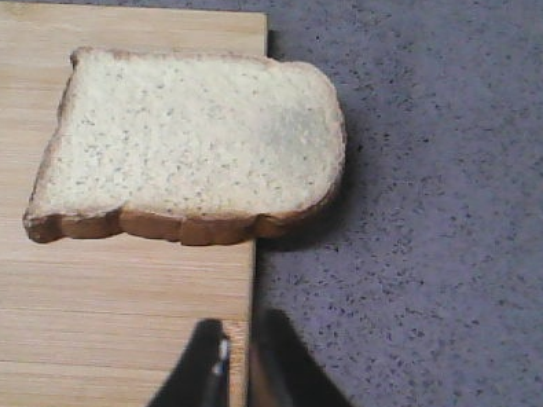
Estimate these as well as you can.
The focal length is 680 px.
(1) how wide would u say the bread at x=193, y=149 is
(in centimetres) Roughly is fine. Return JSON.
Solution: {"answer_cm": 14}
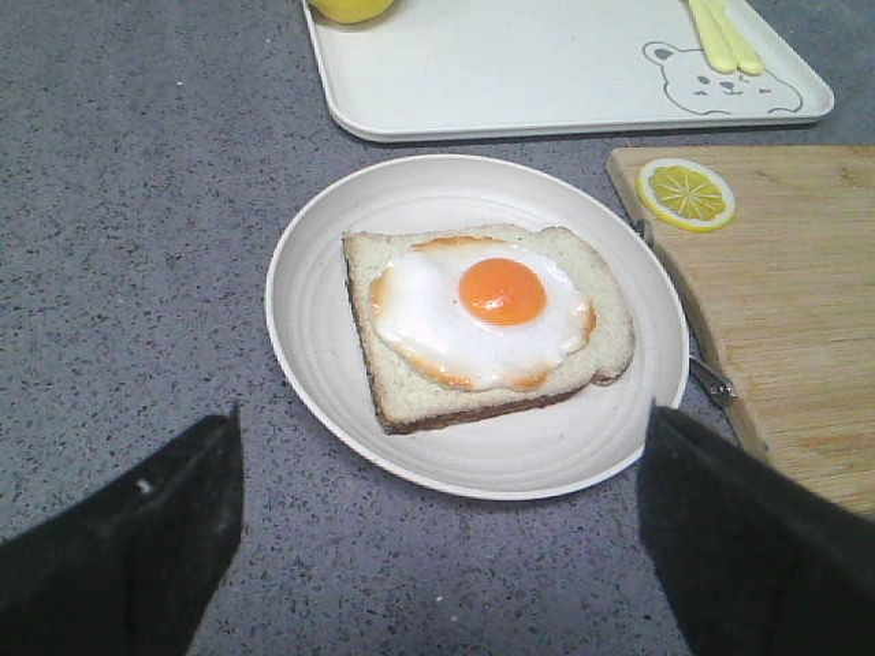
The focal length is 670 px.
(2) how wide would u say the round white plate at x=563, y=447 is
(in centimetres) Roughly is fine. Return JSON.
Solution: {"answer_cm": 20}
